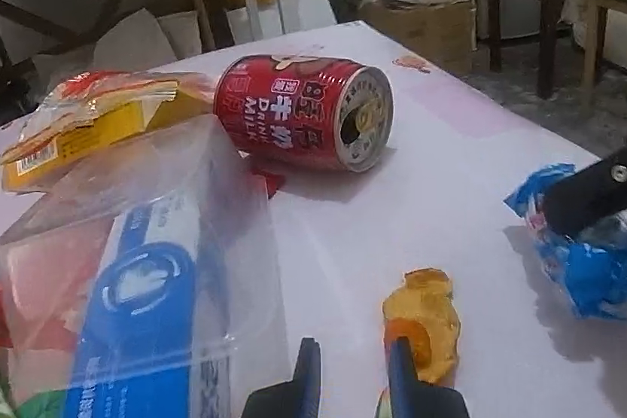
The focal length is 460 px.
To slide the red can at (x=305, y=111) away from the blue wrapper at (x=623, y=267), which way do I push it, left or right, from the camera's view?
A) right
B) left
-> B) left
With y measured upward from the image's bottom edge, which of the red can at (x=305, y=111) or the blue wrapper at (x=623, y=267) comes first when sorting by y descending?
A) the blue wrapper
B) the red can
-> B) the red can
In a mirror-image copy of the picture, is the red can at (x=305, y=111) farther left than the blue wrapper at (x=623, y=267)?
A) yes
B) no
-> B) no
Sorting items by how far they are from the camera, farthest first, does the red can at (x=305, y=111) come after the blue wrapper at (x=623, y=267)?
A) no
B) yes
-> A) no
Suppose you tipped the photo onto its side so its top edge faced right. Which of the red can at (x=305, y=111) or the blue wrapper at (x=623, y=267) would sit nearer the left edge?
A) the red can
B) the blue wrapper
-> B) the blue wrapper
If the gripper always grabs whichever remaining object is closest to the camera, would it grab the red can at (x=305, y=111) earlier than the blue wrapper at (x=623, y=267)?
A) yes
B) no
-> B) no
